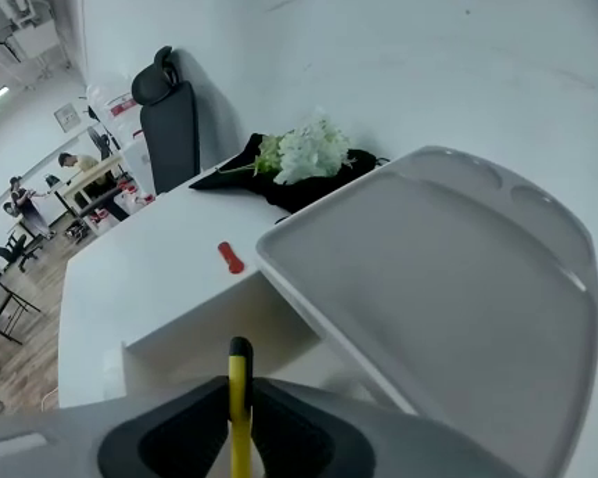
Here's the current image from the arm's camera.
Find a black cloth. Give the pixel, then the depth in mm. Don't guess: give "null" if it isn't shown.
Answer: (260, 180), 342 mm
